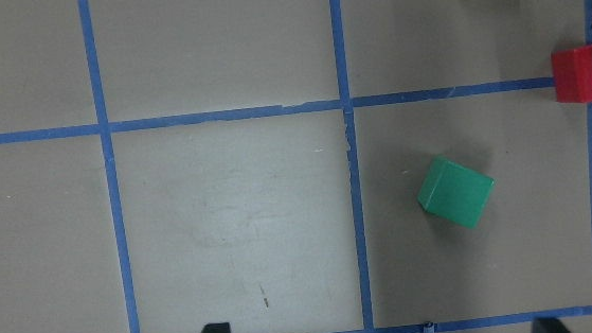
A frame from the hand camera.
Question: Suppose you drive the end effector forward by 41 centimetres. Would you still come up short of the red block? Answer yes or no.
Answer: No

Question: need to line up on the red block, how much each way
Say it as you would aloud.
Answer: Right by nineteen centimetres; up by ten centimetres

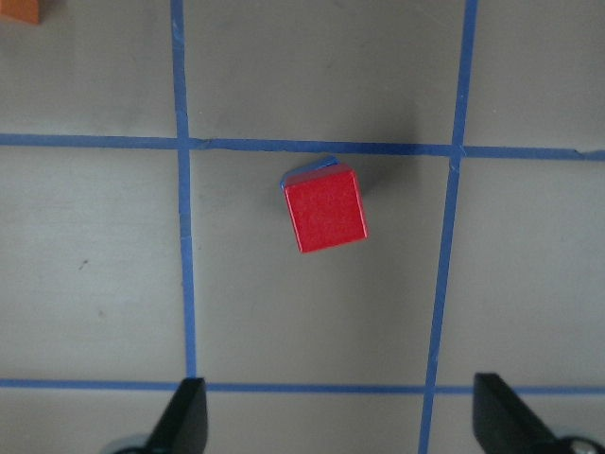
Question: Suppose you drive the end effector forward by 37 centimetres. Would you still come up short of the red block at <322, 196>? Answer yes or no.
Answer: No

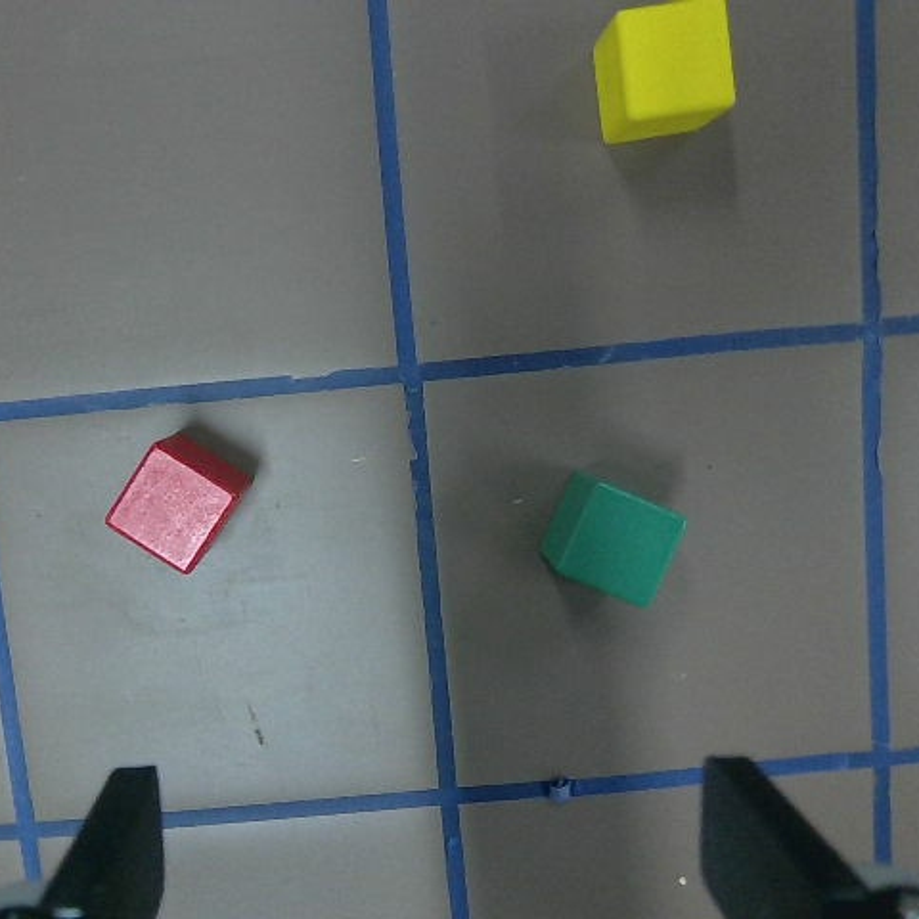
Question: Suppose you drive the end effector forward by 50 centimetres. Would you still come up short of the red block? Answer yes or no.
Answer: No

